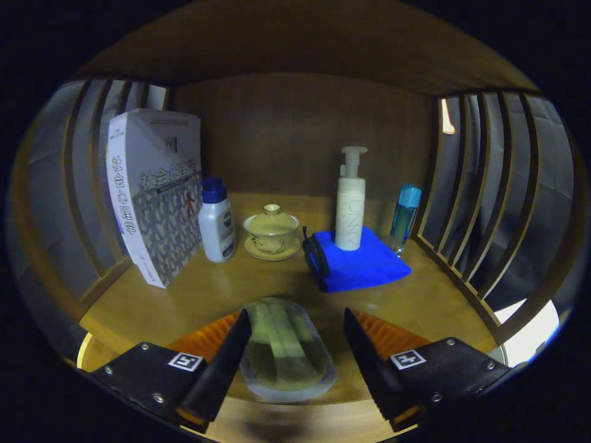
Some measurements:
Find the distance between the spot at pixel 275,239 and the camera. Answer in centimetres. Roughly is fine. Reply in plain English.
The spot at pixel 275,239 is at a depth of 27cm.
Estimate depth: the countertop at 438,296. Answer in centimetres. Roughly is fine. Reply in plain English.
Relative to the camera, the countertop at 438,296 sits at a depth of 20cm.
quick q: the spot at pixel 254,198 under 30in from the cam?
Yes.
